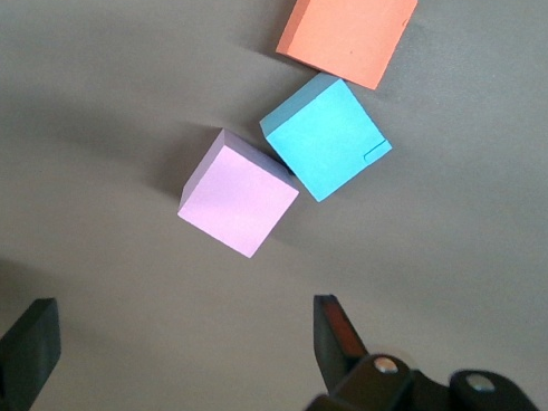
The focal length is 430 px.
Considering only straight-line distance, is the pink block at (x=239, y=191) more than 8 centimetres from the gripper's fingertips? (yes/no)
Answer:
yes
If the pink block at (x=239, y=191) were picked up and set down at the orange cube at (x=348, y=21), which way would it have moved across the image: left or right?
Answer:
right
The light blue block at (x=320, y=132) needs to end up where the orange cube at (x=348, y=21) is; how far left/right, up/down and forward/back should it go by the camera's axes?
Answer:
right: 1.3 centimetres, then up: 6.7 centimetres, then back: 1.7 centimetres
